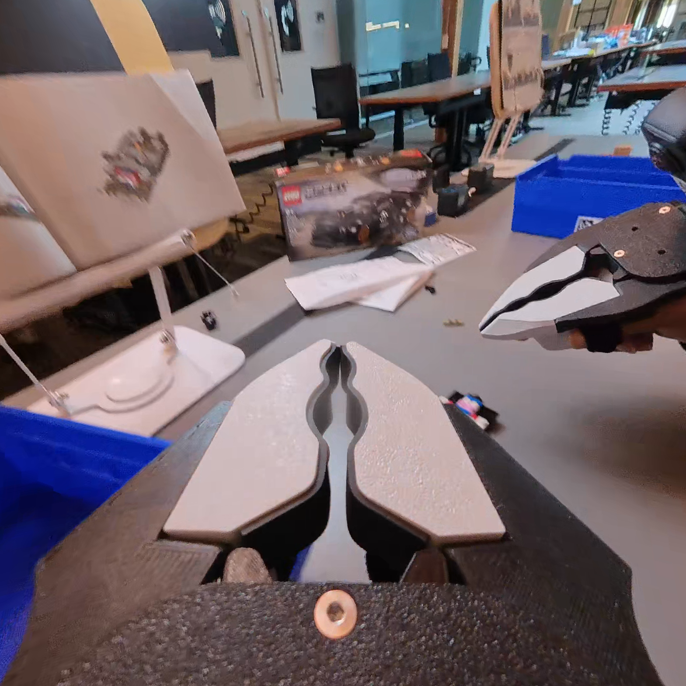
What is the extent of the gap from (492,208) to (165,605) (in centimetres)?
94.8

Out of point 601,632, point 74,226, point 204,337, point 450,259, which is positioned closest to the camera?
point 601,632

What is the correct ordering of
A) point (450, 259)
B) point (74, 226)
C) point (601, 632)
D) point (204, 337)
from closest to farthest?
point (601, 632)
point (74, 226)
point (204, 337)
point (450, 259)

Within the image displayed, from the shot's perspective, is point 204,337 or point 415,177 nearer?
point 204,337

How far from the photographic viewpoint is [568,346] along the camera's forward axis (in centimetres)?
28.4

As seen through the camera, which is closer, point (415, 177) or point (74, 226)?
point (74, 226)

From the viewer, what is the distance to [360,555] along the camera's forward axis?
0.802 ft

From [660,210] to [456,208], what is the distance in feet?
1.98

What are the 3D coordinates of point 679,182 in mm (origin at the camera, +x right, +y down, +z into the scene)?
(208, -98, 227)

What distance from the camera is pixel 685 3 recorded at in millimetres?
4834

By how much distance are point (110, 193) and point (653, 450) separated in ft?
1.65

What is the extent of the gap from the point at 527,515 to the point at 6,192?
355 millimetres

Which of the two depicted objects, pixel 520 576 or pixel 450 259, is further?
pixel 450 259

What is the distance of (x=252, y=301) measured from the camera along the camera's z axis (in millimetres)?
570

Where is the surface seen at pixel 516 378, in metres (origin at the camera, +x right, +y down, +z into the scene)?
(0.187, 0.040, 0.377)

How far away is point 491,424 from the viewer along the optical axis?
32.6 centimetres

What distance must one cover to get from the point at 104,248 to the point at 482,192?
36.50 inches

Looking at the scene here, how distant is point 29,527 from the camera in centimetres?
28.1

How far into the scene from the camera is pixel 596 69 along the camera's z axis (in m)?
5.26

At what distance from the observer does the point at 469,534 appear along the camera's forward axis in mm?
61

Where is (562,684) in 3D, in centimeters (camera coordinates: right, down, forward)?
(2.7, 4.2, 4.0)

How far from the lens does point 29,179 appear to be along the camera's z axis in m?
0.27
